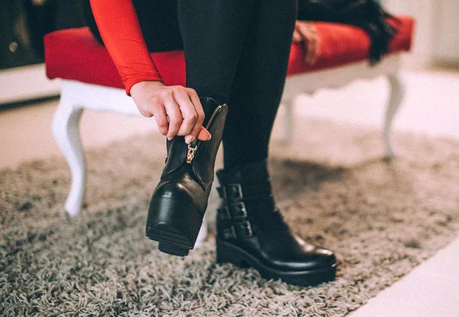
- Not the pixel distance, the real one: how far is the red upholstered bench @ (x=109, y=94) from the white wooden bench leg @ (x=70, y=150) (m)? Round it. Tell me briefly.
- That's roughly 0.2 metres.
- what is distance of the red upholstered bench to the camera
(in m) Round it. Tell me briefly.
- Estimated at 1.6 metres.
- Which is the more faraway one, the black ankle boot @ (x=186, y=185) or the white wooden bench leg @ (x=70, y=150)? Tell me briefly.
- The white wooden bench leg is farther.
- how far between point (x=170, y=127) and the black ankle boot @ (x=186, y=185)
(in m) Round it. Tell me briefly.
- The distance is about 0.1 metres.
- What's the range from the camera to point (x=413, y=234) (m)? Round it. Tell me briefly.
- About 1.6 metres from the camera.
